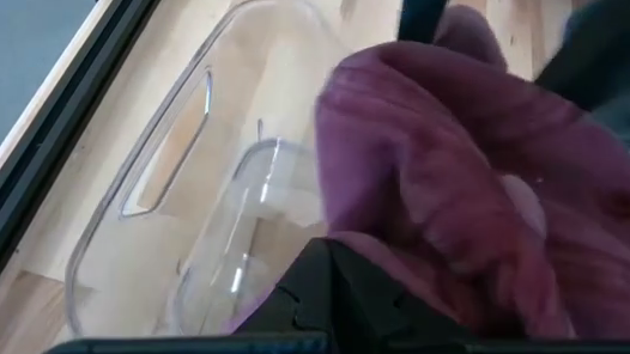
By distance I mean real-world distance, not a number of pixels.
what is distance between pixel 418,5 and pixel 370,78 2.6 centimeters
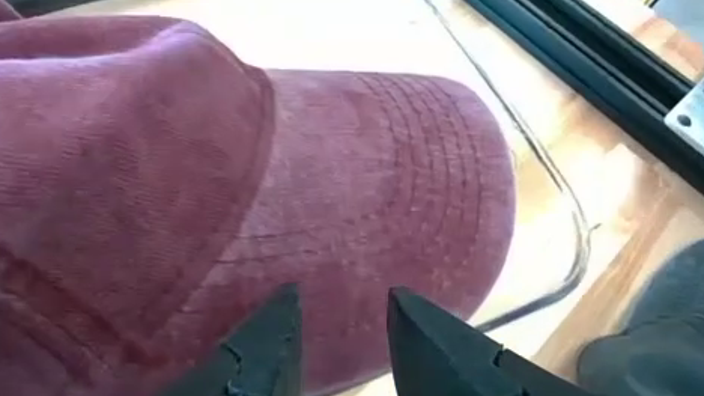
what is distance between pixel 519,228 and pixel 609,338 7.5 centimeters
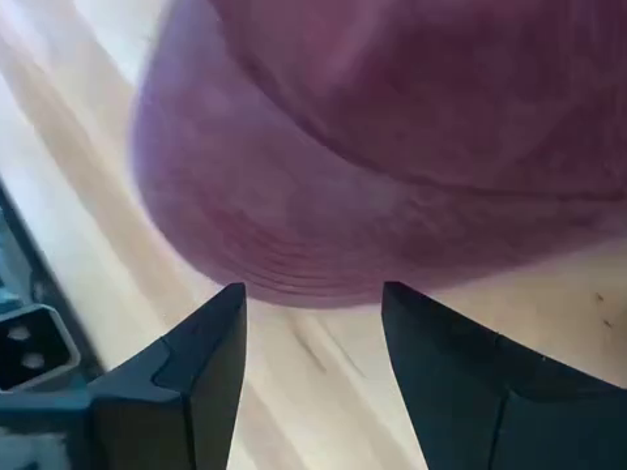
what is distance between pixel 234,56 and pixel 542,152 10.1 centimeters
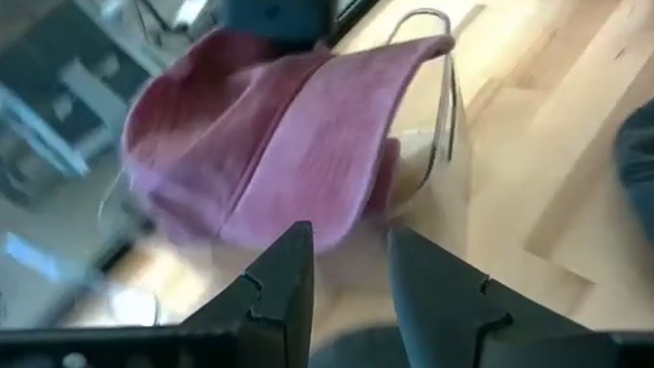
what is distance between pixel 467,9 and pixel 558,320 46.1 centimeters
